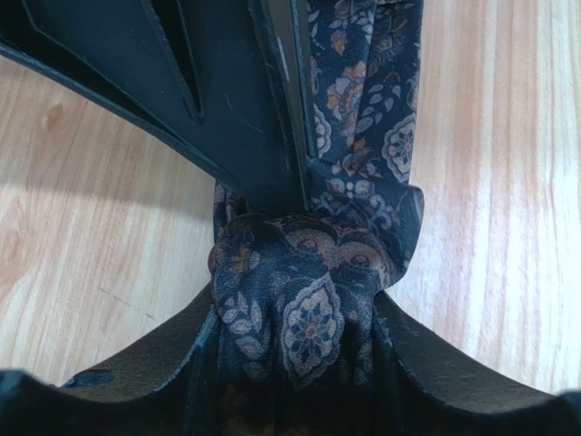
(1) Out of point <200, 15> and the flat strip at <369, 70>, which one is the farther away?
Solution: The flat strip at <369, 70>.
